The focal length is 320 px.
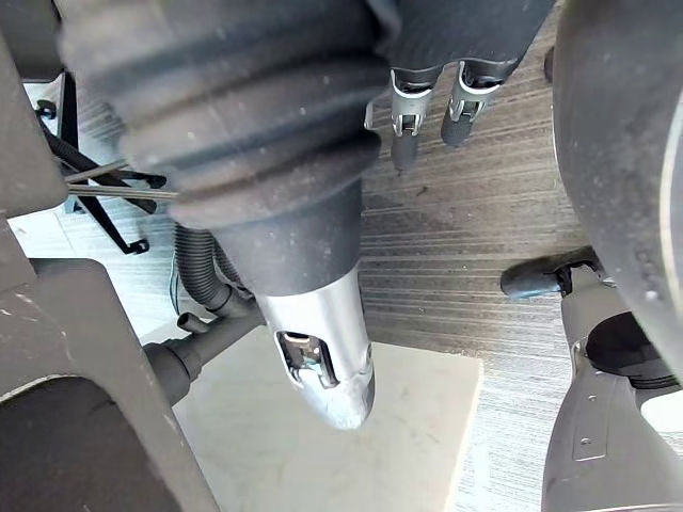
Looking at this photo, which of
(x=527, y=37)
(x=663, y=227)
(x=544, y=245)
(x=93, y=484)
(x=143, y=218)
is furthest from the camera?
(x=143, y=218)

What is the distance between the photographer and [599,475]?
0.658 ft

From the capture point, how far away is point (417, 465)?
0.51 m

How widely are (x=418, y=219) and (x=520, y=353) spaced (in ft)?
1.09

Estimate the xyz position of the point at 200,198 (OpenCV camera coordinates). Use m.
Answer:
(-0.019, -0.010, 0.047)

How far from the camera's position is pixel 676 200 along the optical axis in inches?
1.68

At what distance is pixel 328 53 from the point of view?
42mm

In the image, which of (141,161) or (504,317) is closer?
(141,161)

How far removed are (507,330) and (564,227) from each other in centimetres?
21.5

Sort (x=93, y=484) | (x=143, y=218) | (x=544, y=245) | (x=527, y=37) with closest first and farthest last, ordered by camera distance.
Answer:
(x=527, y=37) < (x=93, y=484) < (x=544, y=245) < (x=143, y=218)

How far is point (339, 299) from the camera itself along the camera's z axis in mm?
60

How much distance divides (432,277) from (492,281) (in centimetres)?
10.9

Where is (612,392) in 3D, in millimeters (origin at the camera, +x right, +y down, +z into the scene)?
(234, 104, 268)

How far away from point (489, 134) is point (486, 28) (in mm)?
527

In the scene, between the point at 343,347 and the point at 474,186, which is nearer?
the point at 343,347

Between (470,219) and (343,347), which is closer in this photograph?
(343,347)

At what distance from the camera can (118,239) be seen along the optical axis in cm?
93.3

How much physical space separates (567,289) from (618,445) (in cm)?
36.7

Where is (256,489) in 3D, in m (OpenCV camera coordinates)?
(-0.116, 0.334, 0.485)

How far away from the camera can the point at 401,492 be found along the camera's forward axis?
1.532 feet

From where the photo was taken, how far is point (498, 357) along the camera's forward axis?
0.65 m

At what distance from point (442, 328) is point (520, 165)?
1.116ft

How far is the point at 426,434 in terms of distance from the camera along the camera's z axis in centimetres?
56.7
